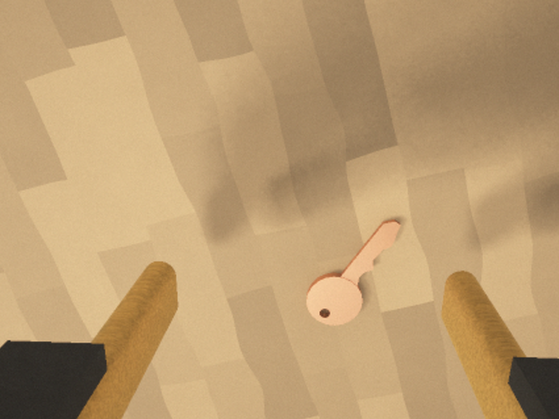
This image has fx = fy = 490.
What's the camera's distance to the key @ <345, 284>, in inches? Its depth is about 7.0 inches.
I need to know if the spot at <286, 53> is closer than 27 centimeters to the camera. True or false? True.
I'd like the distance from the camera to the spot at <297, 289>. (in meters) 0.183 meters, roughly.
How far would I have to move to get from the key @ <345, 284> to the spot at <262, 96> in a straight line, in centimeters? That's roughly 7.3 centimeters.
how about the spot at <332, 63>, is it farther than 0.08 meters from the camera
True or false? True.
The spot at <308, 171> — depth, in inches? 6.6 inches.
